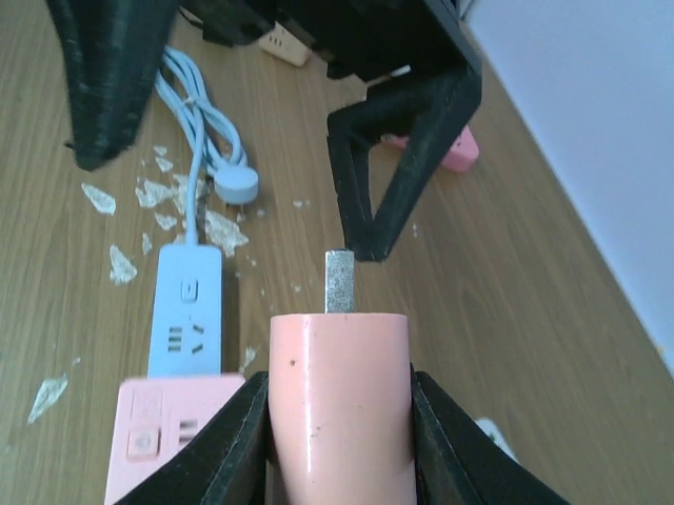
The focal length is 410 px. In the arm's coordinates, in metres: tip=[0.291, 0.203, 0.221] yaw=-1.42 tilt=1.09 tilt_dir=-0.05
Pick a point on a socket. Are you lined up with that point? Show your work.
Socket: at (185, 341)
Where the gripper would land if lowered straight down: (340, 395)
Offset right in the picture ≈ -0.041 m
Offset up in the picture ≈ 0.077 m
Picture right, in the arm's axes = (cos(yaw), sin(yaw)) = (cos(-1.42), sin(-1.42)) = (0.150, -0.989)
Picture up, in the arm's axes = (-sin(yaw), cos(yaw)) = (0.989, 0.150)
Move = offset right × picture right + offset up × picture up = -0.041 × (0.150, -0.989) + 0.077 × (0.989, 0.150) = (0.070, 0.052) m
Target = tip + move = (0.291, 0.203) + (0.070, 0.052) = (0.361, 0.255) m
Distance to move = √(0.070² + 0.052²) = 0.087 m
Lined up (within 0.02 m)? 0.087 ≥ 0.02, so no
